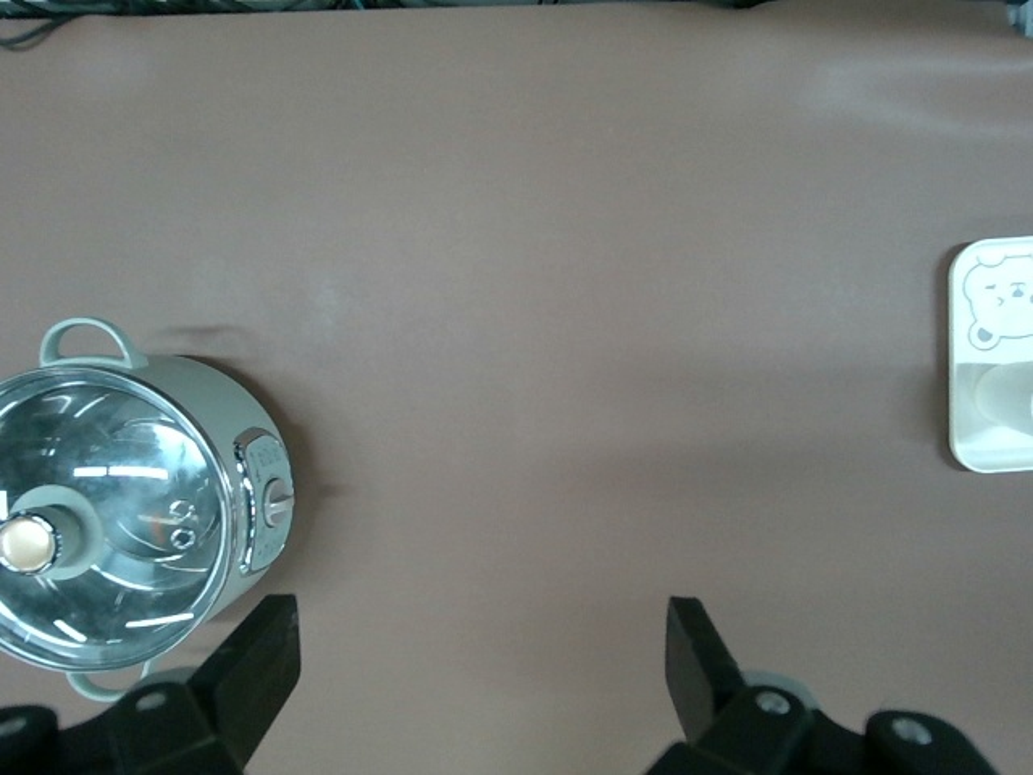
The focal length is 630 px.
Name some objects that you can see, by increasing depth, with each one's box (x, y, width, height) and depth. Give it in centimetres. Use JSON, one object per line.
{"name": "white electric cooking pot", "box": [0, 318, 294, 355], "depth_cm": 54.9}
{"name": "white plastic tray", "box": [949, 237, 84, 236], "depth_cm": 58.6}

